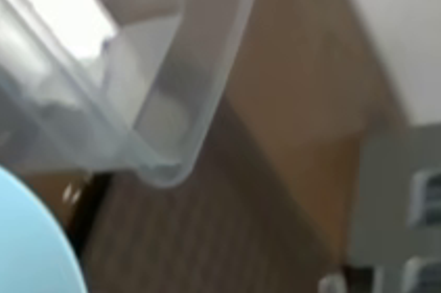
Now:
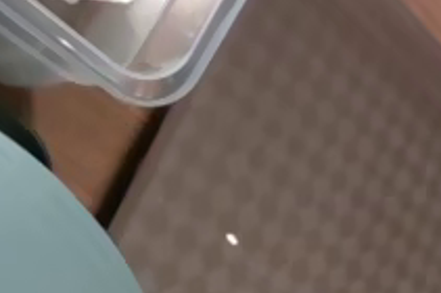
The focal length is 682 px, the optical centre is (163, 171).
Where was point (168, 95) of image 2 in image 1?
[171, 178]
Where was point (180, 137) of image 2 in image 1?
[104, 231]
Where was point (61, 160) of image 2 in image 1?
hidden
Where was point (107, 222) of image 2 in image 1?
out of view
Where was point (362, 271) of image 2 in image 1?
out of view
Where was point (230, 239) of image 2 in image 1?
out of view
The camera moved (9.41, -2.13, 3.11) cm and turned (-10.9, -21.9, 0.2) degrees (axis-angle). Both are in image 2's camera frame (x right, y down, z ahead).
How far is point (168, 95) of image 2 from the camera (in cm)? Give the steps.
Match in image 1: (171, 178)
Lens distortion: small
With the camera's turn undone = (171, 178) rotated by (10.9, 21.9, -0.2) degrees = (450, 40)
Shift in x = 450 − 168 = 282 px
Pixels from centre = 450 − 163 = 287 px
Depth = (focal length × move right − pixels from centre × move ahead) ÷ shift = (682 × 9.41 − 287 × 3.11) ÷ 282 = (6417.62 − 892.57) ÷ 282 = 5525.05 ÷ 282 = 19.6 cm
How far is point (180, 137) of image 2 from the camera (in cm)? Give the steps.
Match in image 1: (104, 231)
Lens distortion: small
With the camera's turn undone = (104, 231) rotated by (10.9, 21.9, -0.2) degrees = (372, 99)
Shift in x = 372 − 180 = 192 px
Pixels from centre = 372 − 163 = 209 px
Depth = (focal length × move right − pixels from centre × move ahead) ÷ shift = (682 × 9.41 − 209 × 3.11) ÷ 192 = (6417.62 − 649.99) ÷ 192 = 5767.63 ÷ 192 = 30.0 cm
